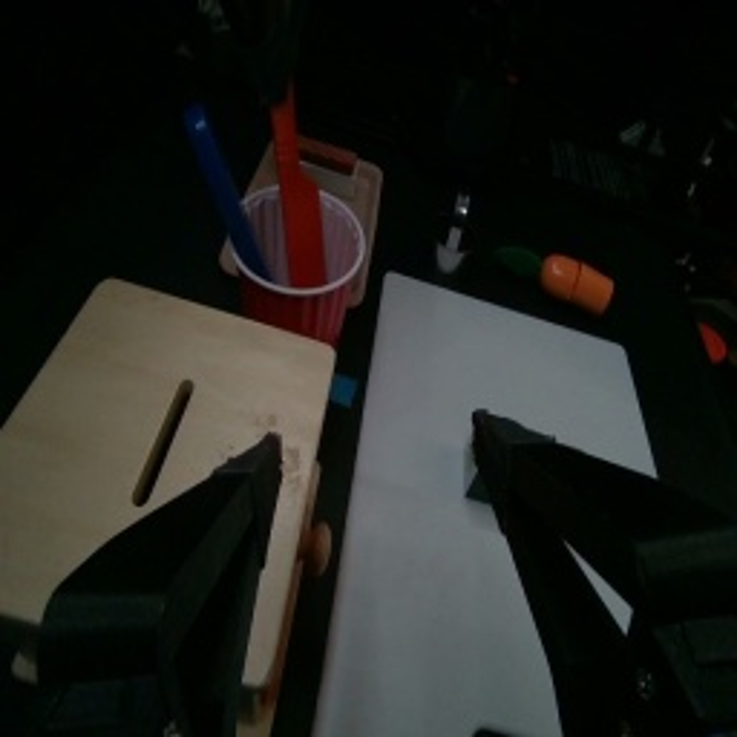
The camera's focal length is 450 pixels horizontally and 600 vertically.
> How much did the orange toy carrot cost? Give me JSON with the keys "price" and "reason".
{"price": null, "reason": "The photo can't tell what it cost."}
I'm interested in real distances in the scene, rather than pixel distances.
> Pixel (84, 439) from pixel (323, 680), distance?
17.2 centimetres
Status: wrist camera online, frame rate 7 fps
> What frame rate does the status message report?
It reports a frame rate of 7 fps.
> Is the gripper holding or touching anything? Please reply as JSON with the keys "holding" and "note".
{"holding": null, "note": "The fingers are apart with nothing gripped between them; whether they touch anything is not clear."}
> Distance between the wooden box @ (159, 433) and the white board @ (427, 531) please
19.9 centimetres
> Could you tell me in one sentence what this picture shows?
A dimly lit dark surface seen from above a two-fingered gripper, with a slotted wooden box, a white board, a cup of utensils and a toy carrot.
